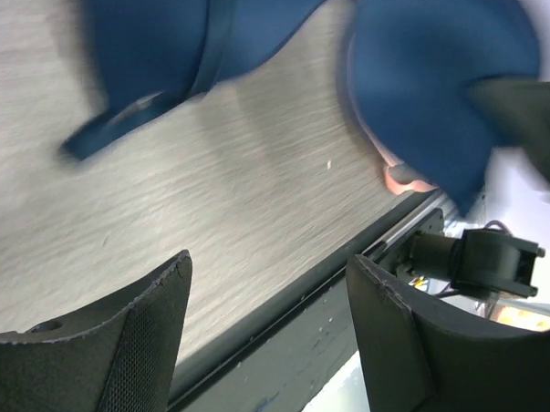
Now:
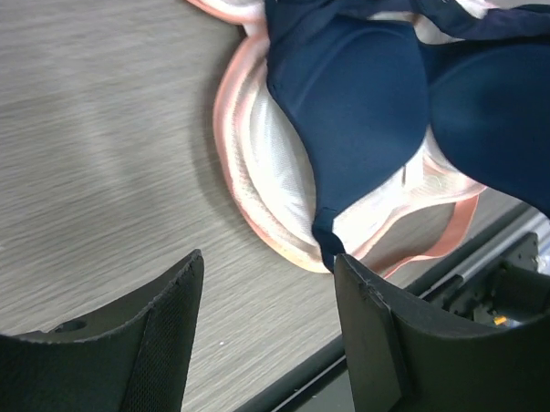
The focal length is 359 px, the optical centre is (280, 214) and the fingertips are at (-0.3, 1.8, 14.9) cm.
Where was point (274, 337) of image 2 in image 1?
[233, 282]
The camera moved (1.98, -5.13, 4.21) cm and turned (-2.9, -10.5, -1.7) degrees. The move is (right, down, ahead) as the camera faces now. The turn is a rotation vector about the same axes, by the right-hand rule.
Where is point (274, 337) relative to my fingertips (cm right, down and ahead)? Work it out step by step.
In image 1: (233, 282)
Lens distortion: small
Corrected for the turn = (233, 282) rotated by (2.9, 10.5, 1.7) degrees = (297, 262)
Parallax in y = 262 - 337 = -75 px
Pixels from centre = 262 - 214 = 48 px
Depth = (focal length × move down - pixels from centre × move ahead) / parallax = (359 × (-5.13) - 48 × 4.21) / (-75) = (-1841.67 - 202.08) / (-75) = -2043.75 / (-75) = 27.2 cm
Right of the camera = (x - centre x) × depth / focal length = (274 - 280) × 27.2 / 359 = -0.5 cm
Down from the camera = (y - centre y) × depth / focal length = (337 - 214) × 27.2 / 359 = 9.3 cm
From the fingertips = (right, down, depth) - fingertips = (-0.5, 9.3, 27.2) - (-0.3, 1.8, 14.9) = (-0.2, 7.5, 12.3) cm
Would closing now pinch that exact spot? no
